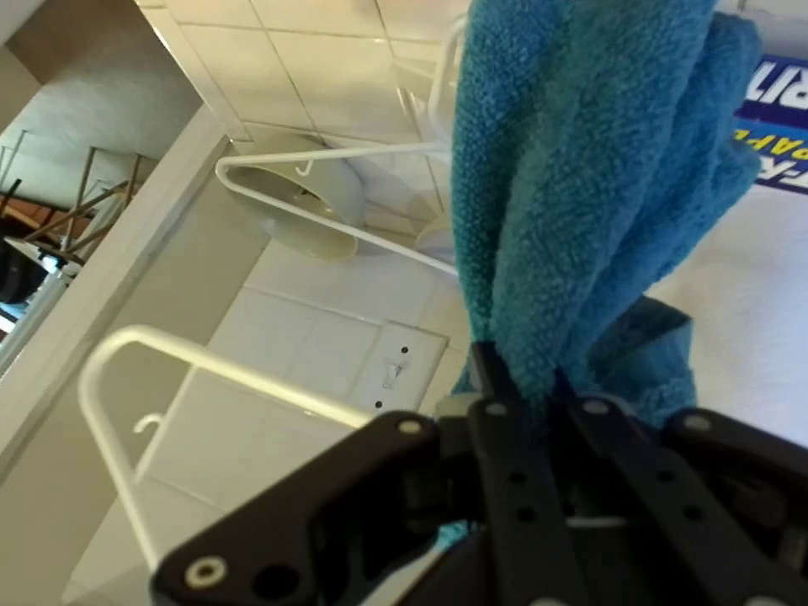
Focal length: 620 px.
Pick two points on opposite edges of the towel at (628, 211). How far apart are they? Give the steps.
Physical span ≈ 6.8 cm
Edges: (452, 209), (725, 213)
Span in the image = √((725 − 452)² + (213 − 209)²) = 273 px
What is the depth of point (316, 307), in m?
0.66
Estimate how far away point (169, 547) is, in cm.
56.9
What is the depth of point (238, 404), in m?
0.62
